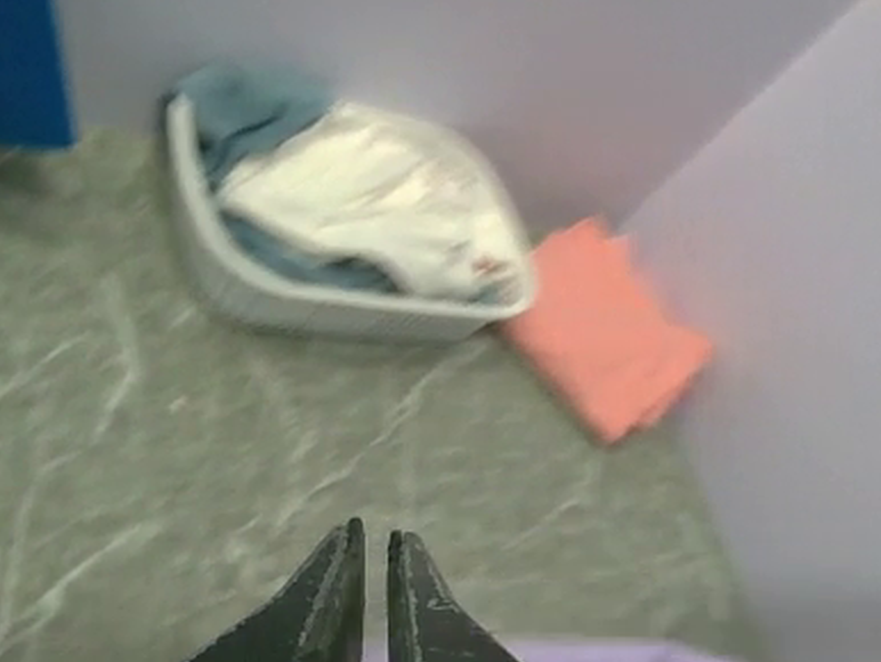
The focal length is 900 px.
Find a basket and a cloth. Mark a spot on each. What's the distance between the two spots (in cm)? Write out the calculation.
Basket: at (240, 288), depth ≈ 71.2 cm
Cloth: at (594, 334), depth ≈ 96.4 cm
Gap across the image ≈ 33.3 cm
Depth gap = 96.4 - 71.2 = 25.2 cm
Total distance = √(gap across the image² + depth gap²) = √(33.3² + 25.2²) = 41.8 cm
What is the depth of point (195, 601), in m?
0.627
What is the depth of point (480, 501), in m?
0.823
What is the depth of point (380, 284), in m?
0.812
